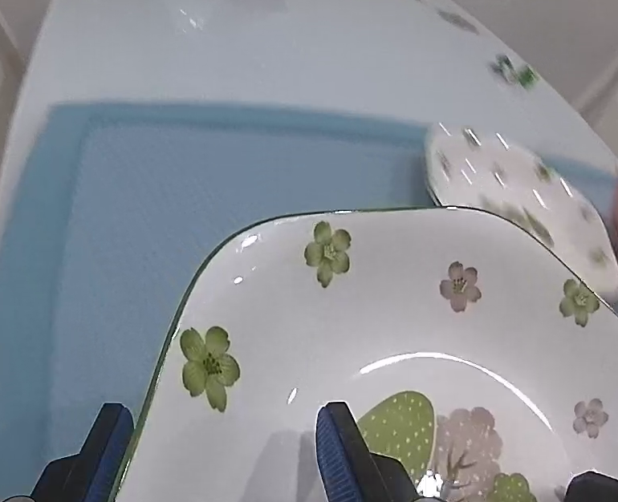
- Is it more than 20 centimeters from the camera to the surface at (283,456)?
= no
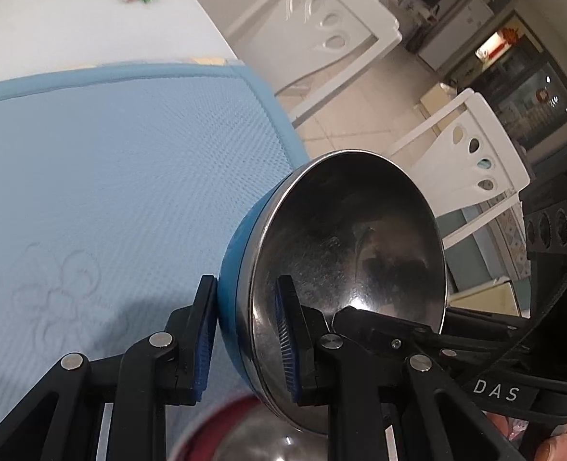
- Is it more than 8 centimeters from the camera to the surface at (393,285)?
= yes
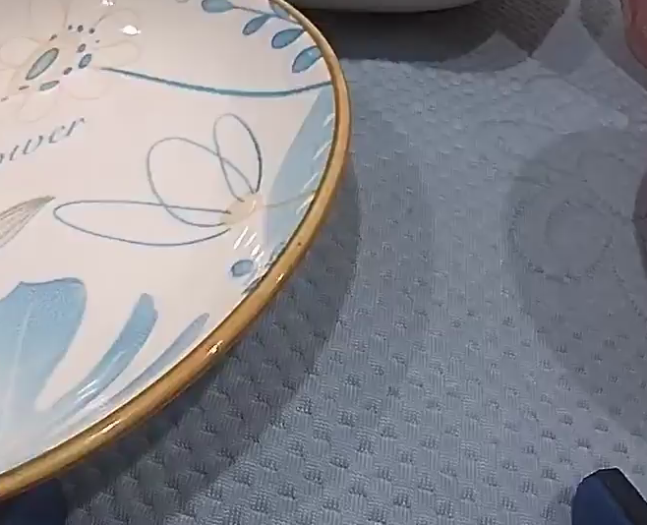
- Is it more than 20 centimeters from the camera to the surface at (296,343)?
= no
